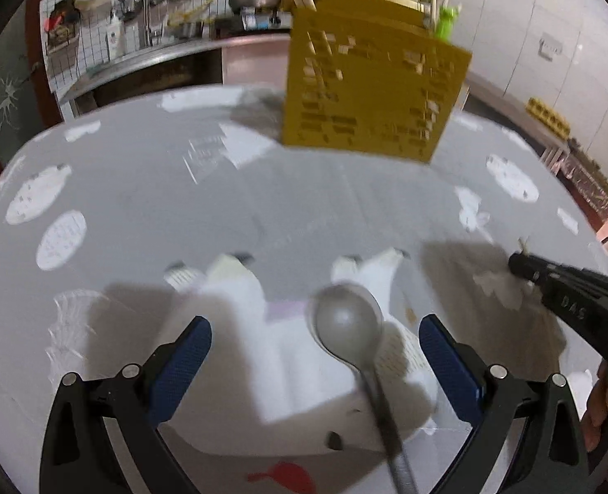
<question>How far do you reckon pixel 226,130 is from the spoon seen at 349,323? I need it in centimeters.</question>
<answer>21.1 cm</answer>
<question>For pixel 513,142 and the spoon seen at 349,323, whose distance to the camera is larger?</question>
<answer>pixel 513,142</answer>
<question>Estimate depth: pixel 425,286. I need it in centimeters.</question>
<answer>14.5 cm</answer>
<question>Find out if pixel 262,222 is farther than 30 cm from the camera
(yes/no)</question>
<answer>no</answer>
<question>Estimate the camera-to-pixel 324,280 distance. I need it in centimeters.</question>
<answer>14.2 cm</answer>
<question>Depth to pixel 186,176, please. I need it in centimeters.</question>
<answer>18.4 cm</answer>
